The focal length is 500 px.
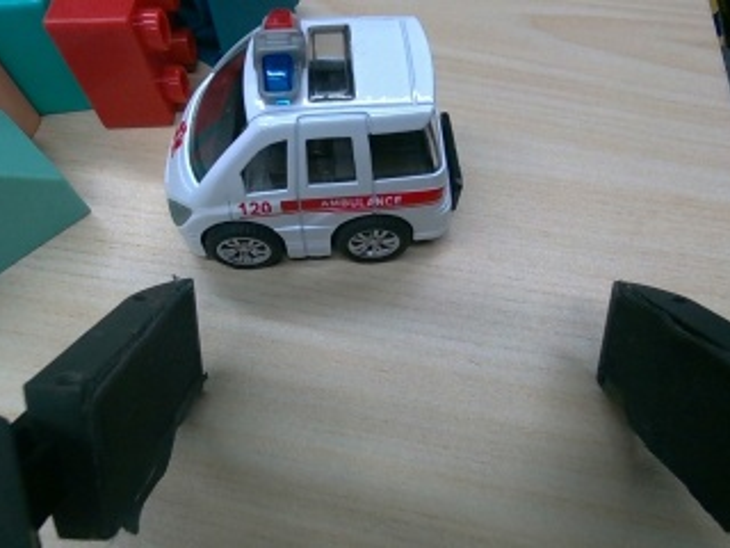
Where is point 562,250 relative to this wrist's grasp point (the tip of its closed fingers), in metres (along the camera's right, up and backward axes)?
(0.040, 0.012, -0.005)

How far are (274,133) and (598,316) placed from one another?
7.8 cm

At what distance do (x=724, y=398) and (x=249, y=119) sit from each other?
0.082 metres

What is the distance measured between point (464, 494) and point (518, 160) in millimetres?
83

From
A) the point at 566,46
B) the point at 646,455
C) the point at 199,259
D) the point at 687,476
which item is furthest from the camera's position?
the point at 566,46

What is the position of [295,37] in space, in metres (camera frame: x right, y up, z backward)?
(-0.012, 0.041, -0.086)

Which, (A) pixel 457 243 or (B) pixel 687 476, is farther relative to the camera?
(A) pixel 457 243

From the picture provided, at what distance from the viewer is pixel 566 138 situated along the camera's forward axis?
5.29 inches

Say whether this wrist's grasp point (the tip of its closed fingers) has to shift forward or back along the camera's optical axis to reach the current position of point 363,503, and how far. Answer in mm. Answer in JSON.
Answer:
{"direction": "back", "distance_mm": 22}

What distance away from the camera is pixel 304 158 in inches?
3.52

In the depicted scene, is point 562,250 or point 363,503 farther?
point 562,250

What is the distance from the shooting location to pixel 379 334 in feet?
0.350

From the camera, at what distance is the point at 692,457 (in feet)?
0.228

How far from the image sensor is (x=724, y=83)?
14.6 centimetres

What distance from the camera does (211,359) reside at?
10.4 cm

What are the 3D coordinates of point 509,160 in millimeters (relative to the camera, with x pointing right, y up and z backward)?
(38, 30, -130)

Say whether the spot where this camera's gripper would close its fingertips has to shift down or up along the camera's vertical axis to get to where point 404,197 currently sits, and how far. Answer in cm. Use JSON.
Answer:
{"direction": "up", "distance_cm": 2.2}

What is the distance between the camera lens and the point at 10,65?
122 mm

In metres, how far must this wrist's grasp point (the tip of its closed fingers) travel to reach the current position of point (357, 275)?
0.010

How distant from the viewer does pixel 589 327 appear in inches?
4.24

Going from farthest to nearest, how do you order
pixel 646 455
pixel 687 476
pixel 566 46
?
pixel 566 46
pixel 646 455
pixel 687 476

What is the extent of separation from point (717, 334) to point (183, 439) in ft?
0.299

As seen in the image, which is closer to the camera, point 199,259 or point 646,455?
point 646,455

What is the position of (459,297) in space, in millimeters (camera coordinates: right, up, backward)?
(21, -5, -111)

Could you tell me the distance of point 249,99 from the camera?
87 millimetres

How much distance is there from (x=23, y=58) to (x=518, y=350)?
13.8cm

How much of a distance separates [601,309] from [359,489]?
65mm
